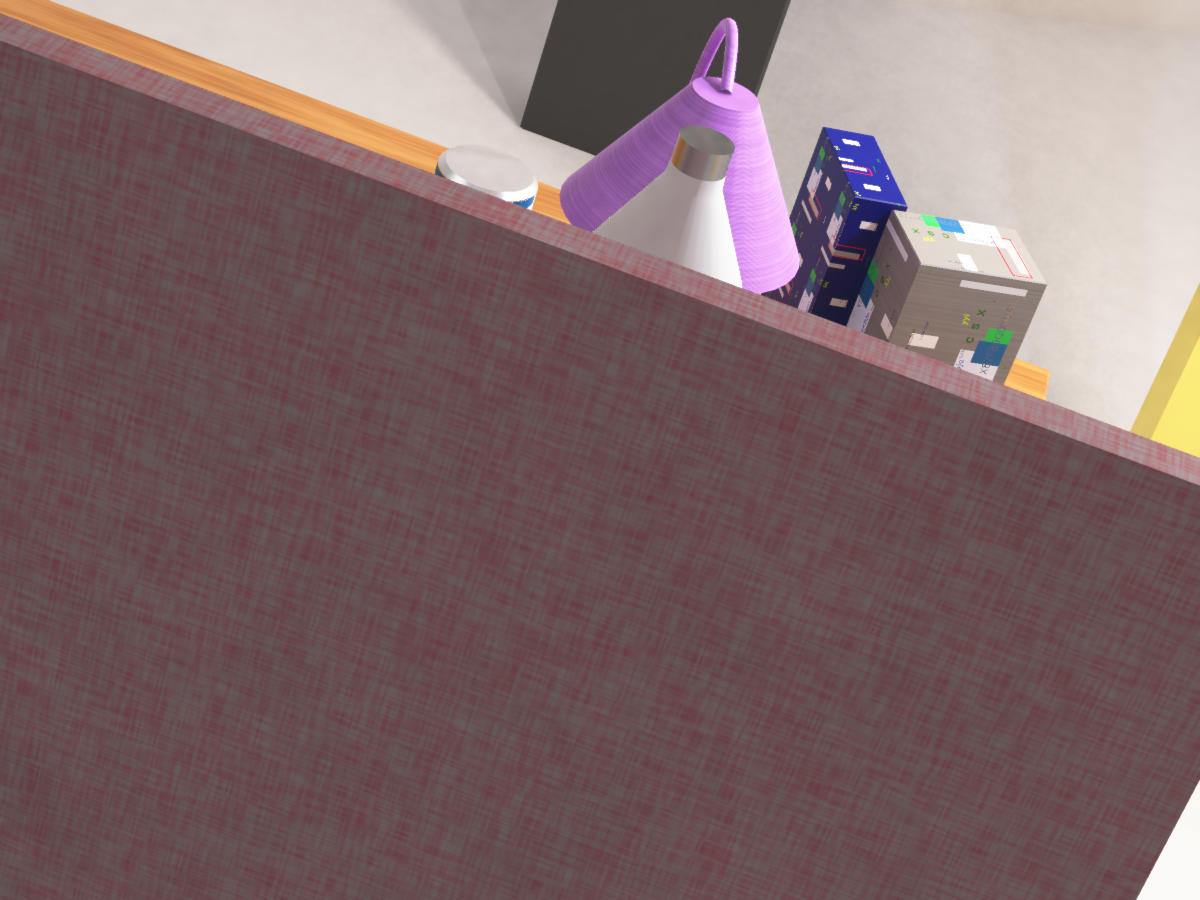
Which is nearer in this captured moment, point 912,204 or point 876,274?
point 876,274

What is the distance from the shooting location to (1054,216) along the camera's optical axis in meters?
4.301

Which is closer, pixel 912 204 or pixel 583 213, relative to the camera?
pixel 583 213

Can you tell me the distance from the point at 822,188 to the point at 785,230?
21.2 cm

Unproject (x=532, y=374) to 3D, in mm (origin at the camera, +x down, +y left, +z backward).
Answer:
(-28, 25, -1017)

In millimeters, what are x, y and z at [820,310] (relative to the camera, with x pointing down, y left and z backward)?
(-92, -145, -1801)

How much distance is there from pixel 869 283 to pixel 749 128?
0.241 m

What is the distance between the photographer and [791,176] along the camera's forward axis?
4152 millimetres

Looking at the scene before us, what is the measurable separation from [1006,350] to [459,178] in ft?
1.207

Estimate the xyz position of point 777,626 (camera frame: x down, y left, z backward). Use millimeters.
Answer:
(67, -68, -1047)

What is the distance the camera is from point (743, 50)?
12.755 feet

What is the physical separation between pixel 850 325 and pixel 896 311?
72 mm

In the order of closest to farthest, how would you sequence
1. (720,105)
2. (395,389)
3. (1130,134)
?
1. (395,389)
2. (720,105)
3. (1130,134)

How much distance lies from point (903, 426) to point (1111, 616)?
0.352 ft

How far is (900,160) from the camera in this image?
431.0 cm

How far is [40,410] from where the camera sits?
107.4 cm

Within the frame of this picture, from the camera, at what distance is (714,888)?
1.115 metres

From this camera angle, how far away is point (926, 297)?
1.726 m

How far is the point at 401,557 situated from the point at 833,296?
775 millimetres

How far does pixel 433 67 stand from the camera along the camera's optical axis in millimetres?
4112

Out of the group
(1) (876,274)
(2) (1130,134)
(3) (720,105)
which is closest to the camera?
(3) (720,105)

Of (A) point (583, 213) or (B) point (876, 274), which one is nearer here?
(A) point (583, 213)

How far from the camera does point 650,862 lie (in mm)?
1116
